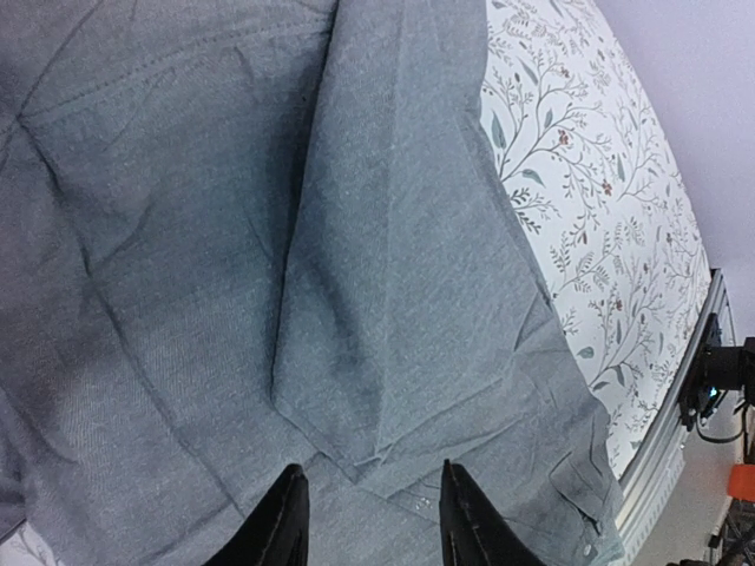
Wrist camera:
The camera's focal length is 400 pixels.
Your fingertips get to the cloth at (261, 229) if you move the hand fifty-seven millimetres left, twenty-five millimetres up and one hundred twenty-three millimetres forward.
